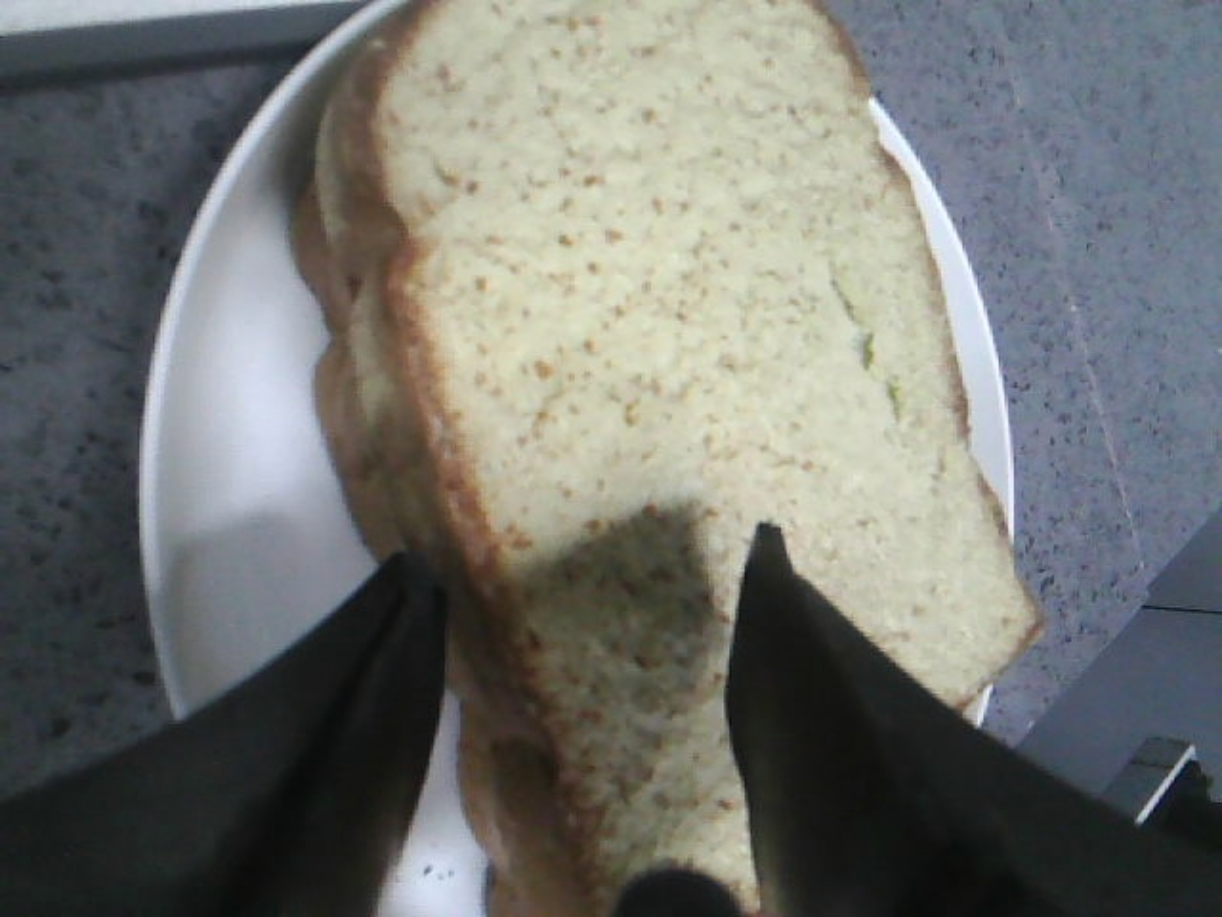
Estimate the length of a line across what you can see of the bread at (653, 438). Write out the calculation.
Physical size ≈ 10.8 cm
Endpoints: (360, 525), (950, 352)
Apparent size = √((950 − 360)² + (525 − 352)²) = 615 px
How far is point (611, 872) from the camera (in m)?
0.13
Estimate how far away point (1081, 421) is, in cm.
28.1
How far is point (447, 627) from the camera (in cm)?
12.1
